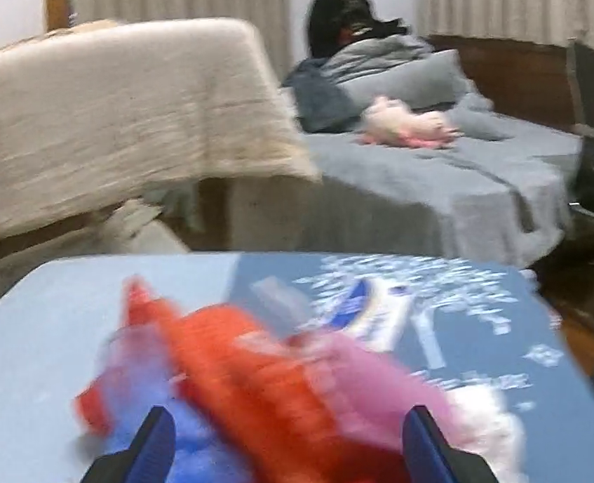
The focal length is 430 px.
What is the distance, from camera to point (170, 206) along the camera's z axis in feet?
7.200

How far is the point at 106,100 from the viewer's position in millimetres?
563

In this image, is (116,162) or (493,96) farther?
(493,96)

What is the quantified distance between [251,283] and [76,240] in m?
1.756

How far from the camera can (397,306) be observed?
1.025 ft

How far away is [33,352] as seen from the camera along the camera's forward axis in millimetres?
312

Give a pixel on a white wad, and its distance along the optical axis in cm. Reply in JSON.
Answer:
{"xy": [484, 423], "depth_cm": 18.4}

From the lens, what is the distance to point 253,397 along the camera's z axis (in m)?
0.161

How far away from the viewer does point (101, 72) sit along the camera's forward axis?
0.547m

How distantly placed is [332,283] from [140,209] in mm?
1986

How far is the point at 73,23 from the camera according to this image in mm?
2017

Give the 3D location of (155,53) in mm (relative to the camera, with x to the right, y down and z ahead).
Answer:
(-207, -290, 582)

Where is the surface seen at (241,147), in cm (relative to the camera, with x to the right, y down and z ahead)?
(-8.7, -15.2, 67.8)

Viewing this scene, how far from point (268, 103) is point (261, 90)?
25 millimetres

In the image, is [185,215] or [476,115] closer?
[476,115]

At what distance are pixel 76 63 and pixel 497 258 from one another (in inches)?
39.94

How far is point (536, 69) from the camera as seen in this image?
233.5cm

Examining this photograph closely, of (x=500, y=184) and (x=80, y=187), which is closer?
(x=80, y=187)
